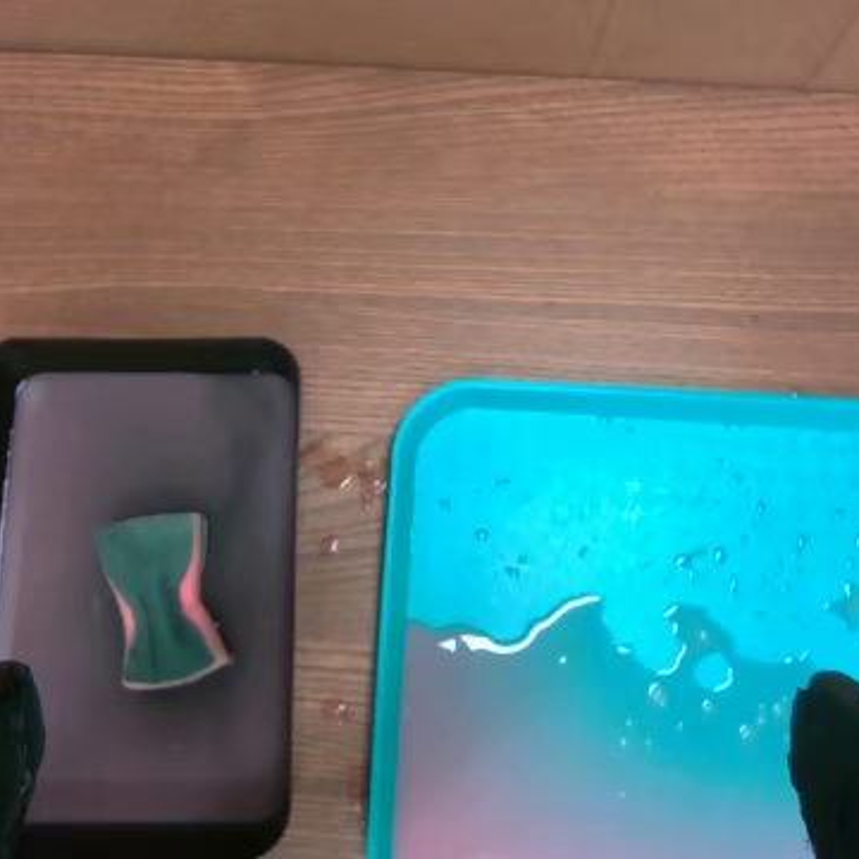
Q1. In the direction the gripper is pointing, how far off is the turquoise tray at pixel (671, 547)? Measure in inches. Roughly is fine.
A1. Estimated 12 in.

Q2. How far is the sponge from where the picture was taken? Measure in inches. Roughly is fine.
A2. I'd estimate 16 in.

Q3. am i left of the sponge
A3. no

